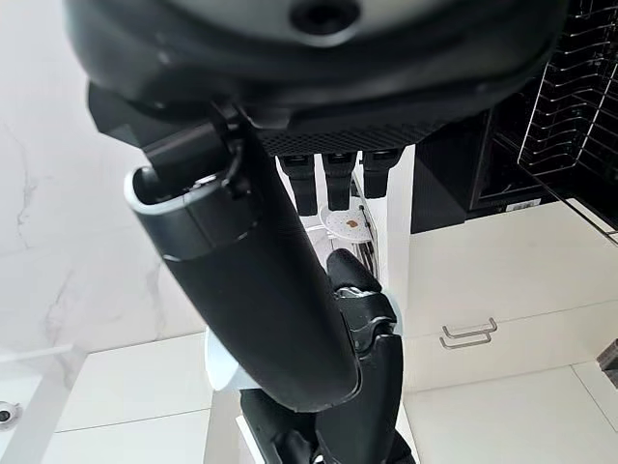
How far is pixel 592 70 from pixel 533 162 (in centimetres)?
13.4

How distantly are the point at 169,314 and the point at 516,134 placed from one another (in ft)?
3.45

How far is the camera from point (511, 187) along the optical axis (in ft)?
1.57

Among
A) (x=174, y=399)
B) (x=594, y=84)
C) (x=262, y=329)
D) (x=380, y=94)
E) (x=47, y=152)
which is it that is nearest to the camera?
(x=380, y=94)

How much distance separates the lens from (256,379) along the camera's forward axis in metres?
0.08

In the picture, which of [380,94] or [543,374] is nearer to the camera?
[380,94]

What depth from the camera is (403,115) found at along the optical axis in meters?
0.06

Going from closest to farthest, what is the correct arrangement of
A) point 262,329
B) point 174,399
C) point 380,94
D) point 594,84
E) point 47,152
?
1. point 380,94
2. point 262,329
3. point 594,84
4. point 47,152
5. point 174,399

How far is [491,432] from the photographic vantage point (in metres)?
0.91

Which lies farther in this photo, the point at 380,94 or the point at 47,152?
the point at 47,152

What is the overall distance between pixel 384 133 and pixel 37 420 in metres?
1.34

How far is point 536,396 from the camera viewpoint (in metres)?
0.94

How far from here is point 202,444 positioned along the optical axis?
0.77 m

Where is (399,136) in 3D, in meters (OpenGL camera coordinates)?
(0.023, 0.026, -0.073)

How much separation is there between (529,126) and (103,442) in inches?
48.69

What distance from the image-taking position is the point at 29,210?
2.432ft

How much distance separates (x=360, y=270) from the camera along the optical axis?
0.17 metres

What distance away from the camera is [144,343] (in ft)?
3.47

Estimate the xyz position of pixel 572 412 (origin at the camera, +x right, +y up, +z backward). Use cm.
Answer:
(82.1, -52.5, -88.3)

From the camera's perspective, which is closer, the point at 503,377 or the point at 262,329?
the point at 262,329

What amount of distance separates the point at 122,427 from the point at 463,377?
105.7 cm

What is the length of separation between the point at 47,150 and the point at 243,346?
0.85 metres

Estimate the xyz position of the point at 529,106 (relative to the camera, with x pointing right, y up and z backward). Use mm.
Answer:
(314, 191, -408)
